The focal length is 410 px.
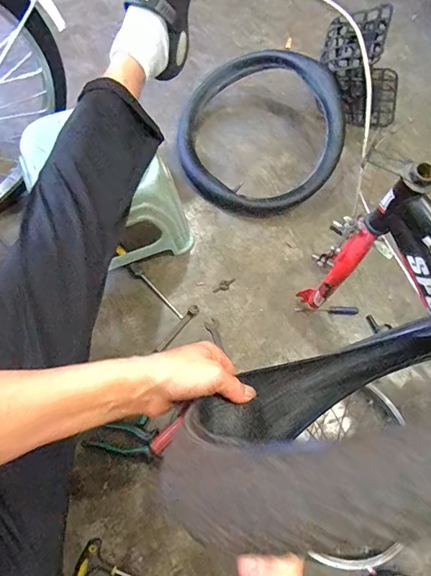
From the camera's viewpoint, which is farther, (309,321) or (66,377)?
(309,321)

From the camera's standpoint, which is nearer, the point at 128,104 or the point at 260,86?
the point at 128,104

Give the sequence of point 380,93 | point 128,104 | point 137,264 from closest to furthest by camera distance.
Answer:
point 128,104 → point 137,264 → point 380,93

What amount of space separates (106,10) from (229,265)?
0.793 metres

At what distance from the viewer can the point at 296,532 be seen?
0.600 ft

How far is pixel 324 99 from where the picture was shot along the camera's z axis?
89.0 cm

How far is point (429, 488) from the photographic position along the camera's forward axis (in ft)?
0.525

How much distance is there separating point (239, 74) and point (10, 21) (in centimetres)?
53.0

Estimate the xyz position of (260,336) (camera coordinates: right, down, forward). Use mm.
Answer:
(92, 99, 843)

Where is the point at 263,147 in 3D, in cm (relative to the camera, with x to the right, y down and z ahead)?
(11.8, -34.3, 100.2)

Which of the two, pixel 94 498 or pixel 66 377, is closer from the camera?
pixel 66 377

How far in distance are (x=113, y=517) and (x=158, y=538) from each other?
8.6 centimetres

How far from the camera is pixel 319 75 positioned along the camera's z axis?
893 mm

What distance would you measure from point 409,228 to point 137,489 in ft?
2.027

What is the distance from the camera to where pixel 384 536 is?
16.8cm

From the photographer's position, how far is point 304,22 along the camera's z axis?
106.2cm

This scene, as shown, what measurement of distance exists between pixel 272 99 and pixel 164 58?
396 millimetres

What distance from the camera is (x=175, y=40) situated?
74.0 centimetres

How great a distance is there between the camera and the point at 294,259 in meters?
0.893

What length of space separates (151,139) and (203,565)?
2.386 ft

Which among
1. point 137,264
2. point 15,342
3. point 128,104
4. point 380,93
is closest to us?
point 15,342

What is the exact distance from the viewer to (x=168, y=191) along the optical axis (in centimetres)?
73.8

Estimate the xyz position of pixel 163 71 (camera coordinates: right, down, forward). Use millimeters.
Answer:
(-99, -414, 790)
